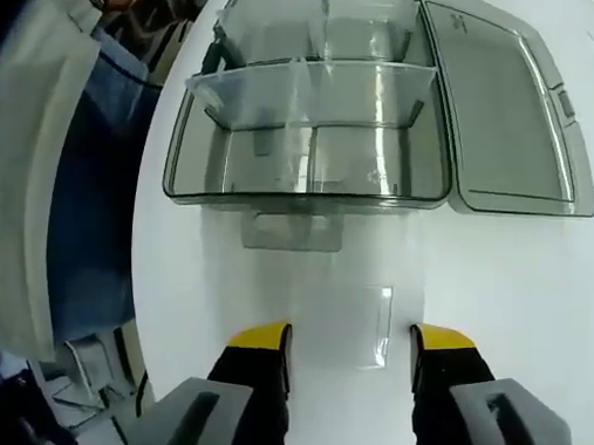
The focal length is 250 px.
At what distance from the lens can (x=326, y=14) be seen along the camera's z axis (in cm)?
14.2

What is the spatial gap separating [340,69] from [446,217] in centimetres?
9.3

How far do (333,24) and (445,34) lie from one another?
0.09 metres

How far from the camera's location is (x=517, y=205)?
0.08 m

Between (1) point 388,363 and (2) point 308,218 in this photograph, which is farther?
(1) point 388,363

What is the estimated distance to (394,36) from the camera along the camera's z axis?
114mm

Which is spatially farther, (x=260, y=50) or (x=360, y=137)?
(x=260, y=50)

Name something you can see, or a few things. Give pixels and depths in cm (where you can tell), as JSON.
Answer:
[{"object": "clear flat plastic divider", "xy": [359, 327]}, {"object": "open smoky-grey plastic organiser box", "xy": [306, 107], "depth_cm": 11.8}]

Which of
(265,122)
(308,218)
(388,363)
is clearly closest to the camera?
(308,218)

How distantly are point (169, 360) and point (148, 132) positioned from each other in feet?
0.56

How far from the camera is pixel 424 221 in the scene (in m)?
0.12

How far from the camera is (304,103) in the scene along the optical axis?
11.5 cm

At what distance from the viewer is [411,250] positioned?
118 millimetres

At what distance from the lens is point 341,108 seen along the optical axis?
0.379 feet

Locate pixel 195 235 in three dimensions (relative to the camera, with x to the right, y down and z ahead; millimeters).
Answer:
(-64, 9, 144)

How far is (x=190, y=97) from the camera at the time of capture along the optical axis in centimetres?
10.1

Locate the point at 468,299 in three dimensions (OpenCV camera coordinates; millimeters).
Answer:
(92, 44, 108)

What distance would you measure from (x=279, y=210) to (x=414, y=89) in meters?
0.08
